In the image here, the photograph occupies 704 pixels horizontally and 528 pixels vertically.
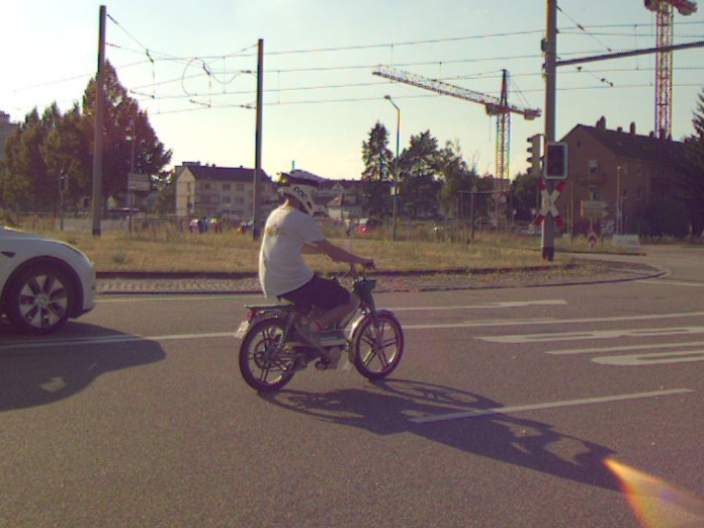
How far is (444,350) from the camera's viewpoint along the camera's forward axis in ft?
32.8

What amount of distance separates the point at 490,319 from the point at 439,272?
22.2 feet

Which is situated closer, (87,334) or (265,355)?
(265,355)

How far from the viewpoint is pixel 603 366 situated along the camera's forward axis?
9.40 metres

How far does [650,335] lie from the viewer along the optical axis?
12.0 metres

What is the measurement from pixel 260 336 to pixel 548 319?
654cm

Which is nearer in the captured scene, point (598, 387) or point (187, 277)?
point (598, 387)

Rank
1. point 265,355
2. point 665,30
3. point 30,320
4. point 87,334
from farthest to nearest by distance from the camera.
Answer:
point 665,30 > point 30,320 > point 87,334 > point 265,355

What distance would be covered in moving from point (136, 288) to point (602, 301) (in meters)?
7.16

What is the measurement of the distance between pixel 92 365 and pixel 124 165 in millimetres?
69932

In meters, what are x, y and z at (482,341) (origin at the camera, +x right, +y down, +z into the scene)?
(1.38, 0.78, 10.83)

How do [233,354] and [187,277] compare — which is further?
[187,277]

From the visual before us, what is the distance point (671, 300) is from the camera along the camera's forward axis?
16.6 m

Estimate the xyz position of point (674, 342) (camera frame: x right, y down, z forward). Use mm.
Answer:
(3506, 811, 11262)

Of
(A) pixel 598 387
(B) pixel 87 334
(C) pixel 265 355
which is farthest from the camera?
(B) pixel 87 334

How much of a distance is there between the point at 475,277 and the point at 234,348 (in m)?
12.1

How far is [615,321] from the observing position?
13.4m

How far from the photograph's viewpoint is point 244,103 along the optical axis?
43.9m

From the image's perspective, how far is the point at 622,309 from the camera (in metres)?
14.8

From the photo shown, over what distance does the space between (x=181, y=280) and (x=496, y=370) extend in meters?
8.11

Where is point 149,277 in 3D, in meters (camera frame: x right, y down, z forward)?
(-3.40, 0.20, 16.51)

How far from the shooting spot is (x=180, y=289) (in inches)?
596

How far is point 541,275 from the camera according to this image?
20.6 meters
